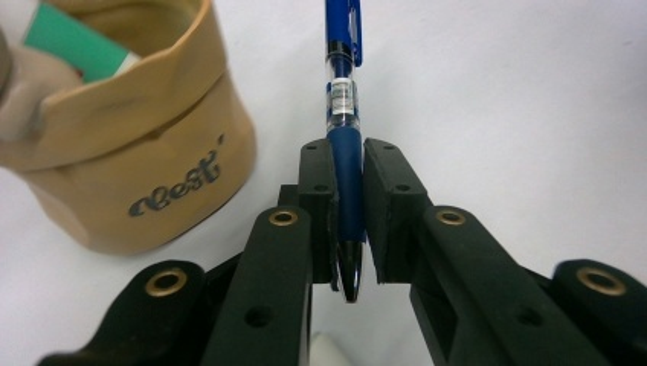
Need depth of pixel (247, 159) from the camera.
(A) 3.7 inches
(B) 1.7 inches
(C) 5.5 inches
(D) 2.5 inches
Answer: (C)
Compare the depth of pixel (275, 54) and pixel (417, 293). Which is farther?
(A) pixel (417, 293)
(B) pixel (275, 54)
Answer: (B)
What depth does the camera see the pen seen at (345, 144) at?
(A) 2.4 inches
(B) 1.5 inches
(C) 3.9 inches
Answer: (C)
